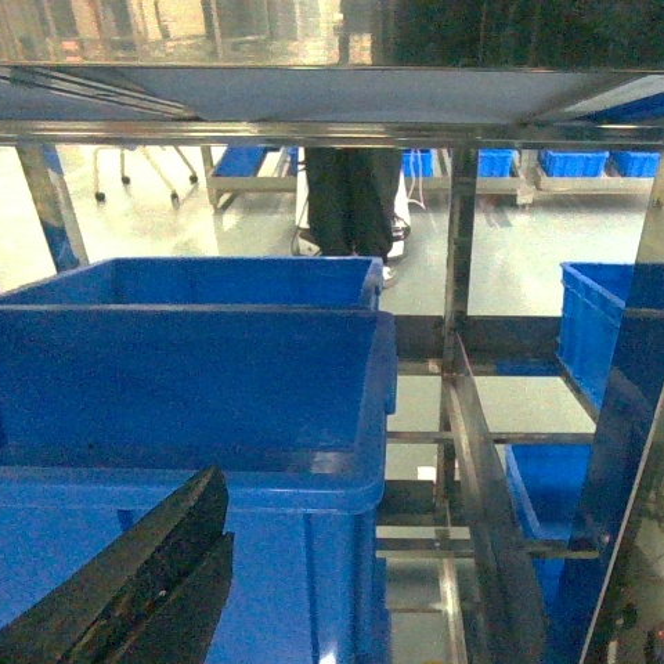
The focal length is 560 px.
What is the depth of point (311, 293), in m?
0.935
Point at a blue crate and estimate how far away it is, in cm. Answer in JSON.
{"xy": [76, 435], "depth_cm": 62.5}
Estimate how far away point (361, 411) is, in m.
0.373
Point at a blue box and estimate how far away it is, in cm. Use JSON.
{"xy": [179, 282], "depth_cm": 93.5}
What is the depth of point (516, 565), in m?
0.471
